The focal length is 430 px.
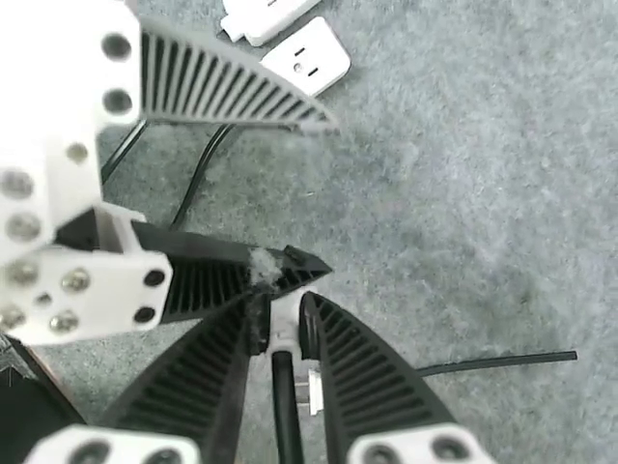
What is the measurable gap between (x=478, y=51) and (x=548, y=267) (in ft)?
0.445

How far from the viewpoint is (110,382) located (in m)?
0.251

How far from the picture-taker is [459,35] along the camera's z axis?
246mm

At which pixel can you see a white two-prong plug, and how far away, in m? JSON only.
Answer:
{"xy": [283, 333], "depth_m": 0.124}

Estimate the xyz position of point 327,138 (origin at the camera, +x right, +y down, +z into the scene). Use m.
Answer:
(0.006, -0.054, 0.250)

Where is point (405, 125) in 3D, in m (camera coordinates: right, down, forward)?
(0.050, -0.062, 0.252)

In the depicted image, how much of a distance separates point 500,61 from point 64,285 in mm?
245

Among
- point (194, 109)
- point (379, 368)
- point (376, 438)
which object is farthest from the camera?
point (194, 109)

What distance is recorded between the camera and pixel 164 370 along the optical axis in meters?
0.092

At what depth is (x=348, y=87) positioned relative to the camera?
0.247m

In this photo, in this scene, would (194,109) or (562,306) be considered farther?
(562,306)

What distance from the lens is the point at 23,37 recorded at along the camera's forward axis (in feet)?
0.283

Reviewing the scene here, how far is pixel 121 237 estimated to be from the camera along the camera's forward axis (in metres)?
0.122

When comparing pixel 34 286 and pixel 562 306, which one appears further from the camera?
pixel 562 306

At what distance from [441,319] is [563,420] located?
0.358 ft

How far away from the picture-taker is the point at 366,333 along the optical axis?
11.2 centimetres

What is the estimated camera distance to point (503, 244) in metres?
0.265

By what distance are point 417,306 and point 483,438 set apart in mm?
97
